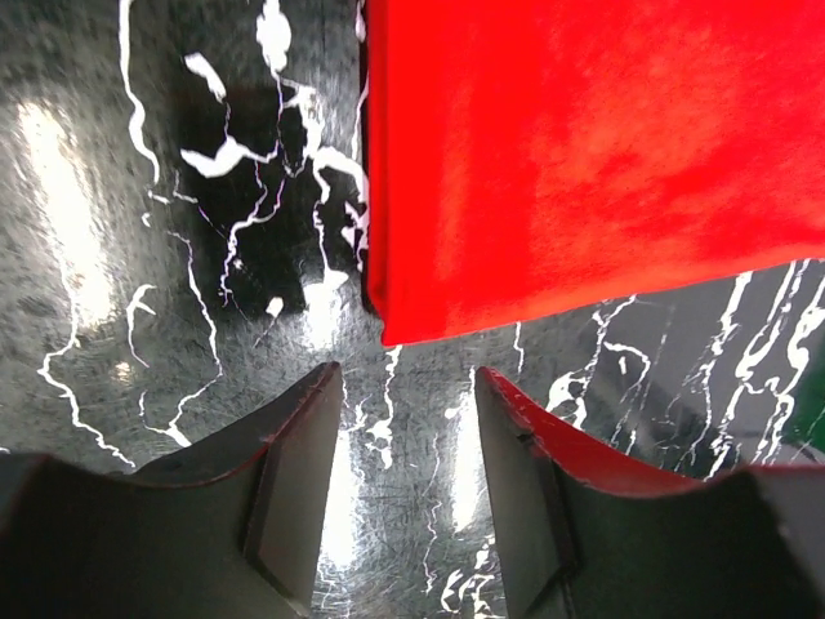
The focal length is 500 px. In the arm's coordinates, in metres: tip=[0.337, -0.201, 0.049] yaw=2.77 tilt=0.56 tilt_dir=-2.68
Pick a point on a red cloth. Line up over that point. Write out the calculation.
Red cloth: at (574, 154)
Going straight down, the gripper lands at: (379, 339)
Error right in the picture ≈ 0.065 m
Error up in the picture ≈ 0.059 m
Picture right, in the arm's axes = (cos(yaw), sin(yaw)) = (cos(2.77), sin(2.77)) = (-0.932, 0.363)
Picture up, in the arm's axes = (-sin(yaw), cos(yaw)) = (-0.363, -0.932)
Move = error right × picture right + error up × picture up = 0.065 × (-0.932, 0.363) + 0.059 × (-0.363, -0.932) = (-0.082, -0.031) m
Goal = tip + move = (0.337, -0.201) + (-0.082, -0.031) = (0.255, -0.232) m
Length of the move = √((-0.082)² + (-0.031)²) = 0.088 m
Lined up already (within 0.02 m)? 0.088 ≥ 0.02, so no
